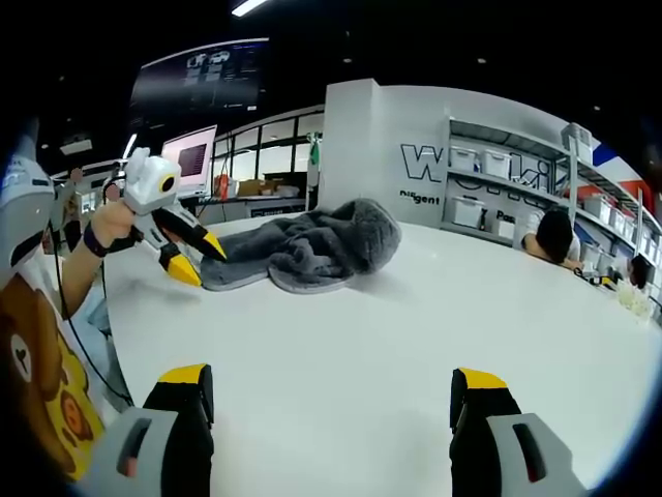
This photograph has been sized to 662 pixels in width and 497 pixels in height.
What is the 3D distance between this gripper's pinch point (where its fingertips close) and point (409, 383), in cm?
6.4

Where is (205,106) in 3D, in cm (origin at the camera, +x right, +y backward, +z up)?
(-45.7, -52.3, 57.3)

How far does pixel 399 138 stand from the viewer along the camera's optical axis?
2.263 m

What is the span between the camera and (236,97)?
53.9 cm

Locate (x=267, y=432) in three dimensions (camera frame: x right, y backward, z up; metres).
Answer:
(-0.040, -0.101, -0.102)

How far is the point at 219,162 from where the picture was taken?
454.9 centimetres

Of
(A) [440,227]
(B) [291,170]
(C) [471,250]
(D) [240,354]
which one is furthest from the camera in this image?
(B) [291,170]

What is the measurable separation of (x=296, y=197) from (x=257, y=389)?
280.9 cm

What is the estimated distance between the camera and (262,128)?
383.6 cm

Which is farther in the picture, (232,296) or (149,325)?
(232,296)

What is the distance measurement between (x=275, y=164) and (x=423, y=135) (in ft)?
9.480

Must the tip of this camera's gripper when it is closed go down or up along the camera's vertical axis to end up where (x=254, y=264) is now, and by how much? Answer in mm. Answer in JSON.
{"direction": "up", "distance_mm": 58}

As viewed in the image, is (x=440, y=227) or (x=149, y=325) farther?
(x=440, y=227)

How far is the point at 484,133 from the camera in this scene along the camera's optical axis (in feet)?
5.263

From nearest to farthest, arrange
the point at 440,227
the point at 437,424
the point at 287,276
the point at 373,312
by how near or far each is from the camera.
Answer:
the point at 437,424 → the point at 373,312 → the point at 287,276 → the point at 440,227

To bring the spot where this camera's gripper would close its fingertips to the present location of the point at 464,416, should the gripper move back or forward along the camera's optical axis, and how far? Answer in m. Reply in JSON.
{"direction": "back", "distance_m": 0.071}

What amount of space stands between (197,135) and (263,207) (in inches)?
69.56

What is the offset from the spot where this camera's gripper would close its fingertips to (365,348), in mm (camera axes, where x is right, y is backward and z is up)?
(19, -61, -20)

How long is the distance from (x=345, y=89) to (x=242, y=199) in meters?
2.053

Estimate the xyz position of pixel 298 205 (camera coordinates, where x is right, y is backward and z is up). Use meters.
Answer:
(-0.450, -2.759, 0.791)

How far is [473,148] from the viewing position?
1.877 metres

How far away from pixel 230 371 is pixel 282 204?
259.4cm

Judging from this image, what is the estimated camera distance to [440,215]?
6.862ft

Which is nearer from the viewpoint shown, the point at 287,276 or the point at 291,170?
the point at 287,276

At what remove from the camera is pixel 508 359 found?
156 millimetres

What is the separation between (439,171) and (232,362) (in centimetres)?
271.9

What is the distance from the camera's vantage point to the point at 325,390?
5.50 inches
